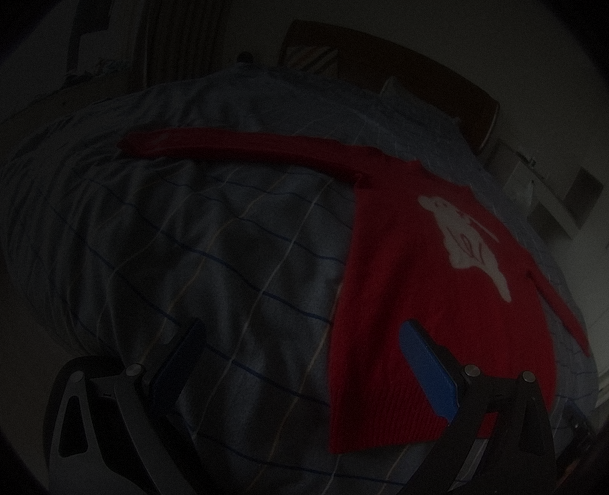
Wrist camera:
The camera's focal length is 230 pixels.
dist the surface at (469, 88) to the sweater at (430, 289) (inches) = 77
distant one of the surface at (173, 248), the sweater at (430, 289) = sweater at (430, 289)
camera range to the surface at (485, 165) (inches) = 58
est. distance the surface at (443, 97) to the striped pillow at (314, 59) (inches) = 39
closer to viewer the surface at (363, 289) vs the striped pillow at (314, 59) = surface at (363, 289)
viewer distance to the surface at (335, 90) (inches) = 40
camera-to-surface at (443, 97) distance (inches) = 48
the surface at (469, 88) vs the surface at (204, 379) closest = surface at (204, 379)
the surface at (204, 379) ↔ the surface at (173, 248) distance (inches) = 3
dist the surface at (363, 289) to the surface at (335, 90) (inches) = 48
